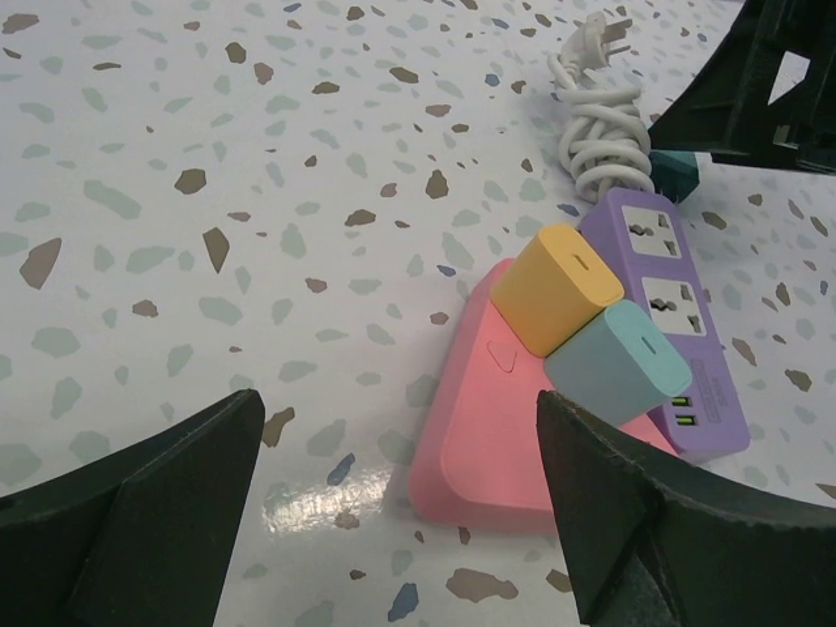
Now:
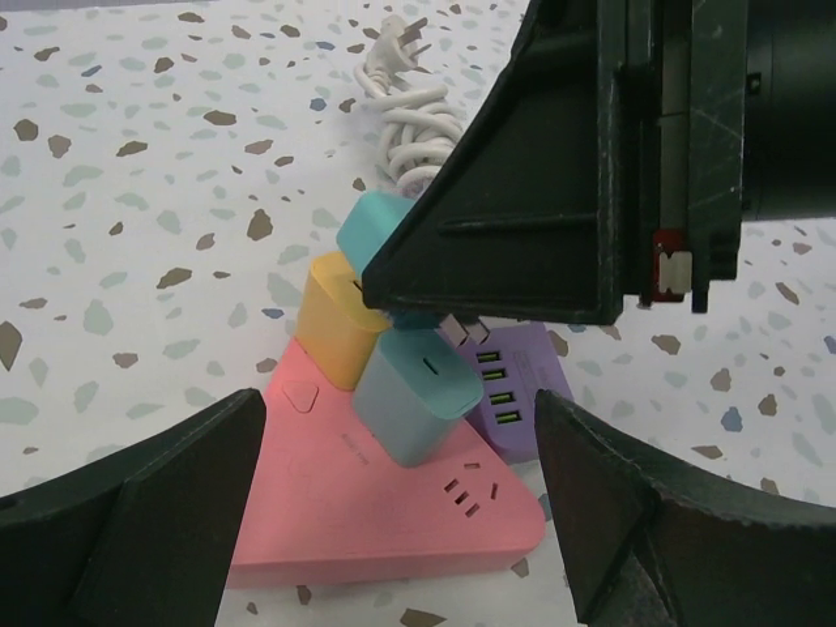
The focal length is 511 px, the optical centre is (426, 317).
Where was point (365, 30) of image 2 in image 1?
[537, 15]
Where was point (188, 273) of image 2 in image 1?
[372, 217]
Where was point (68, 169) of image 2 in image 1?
[270, 96]
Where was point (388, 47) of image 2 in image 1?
[591, 43]
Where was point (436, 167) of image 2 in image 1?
[622, 166]
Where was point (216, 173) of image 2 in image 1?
[399, 126]
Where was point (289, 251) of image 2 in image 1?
[462, 215]
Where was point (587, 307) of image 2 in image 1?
moved
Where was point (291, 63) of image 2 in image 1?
[469, 34]
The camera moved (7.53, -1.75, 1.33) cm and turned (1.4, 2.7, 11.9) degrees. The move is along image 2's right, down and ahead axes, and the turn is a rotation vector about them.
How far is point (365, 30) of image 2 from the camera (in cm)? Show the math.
Same point in image 1: (537, 15)
Lens distortion: small
Without the rotation = (537, 15) rotated by (-1.4, -2.7, -11.9) degrees = (449, 20)
Shift in x = 449 - 365 = 84 px
Pixels from centre = 449 - 426 = 23 px
Depth = (focal length · move right - pixels from centre · move ahead) / shift = (511 · 7.53 - 23 · 1.33) / 84 = (3847.83 - 30.59) / 84 = 3817.24 / 84 = 45.4 cm
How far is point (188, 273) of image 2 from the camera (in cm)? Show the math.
Same point in image 1: (372, 217)
Lens distortion: small
Without the rotation = (372, 217) rotated by (-1.4, -2.7, -11.9) degrees = (330, 245)
Shift in x = 330 - 188 = 142 px
Pixels from centre = 330 - 426 = -96 px
Depth = (focal length · move right - pixels from centre · move ahead) / shift = (511 · 7.53 - (-96) · 1.33) / 142 = (3847.83 - (-127.68)) / 142 = 3975.51 / 142 = 28.0 cm
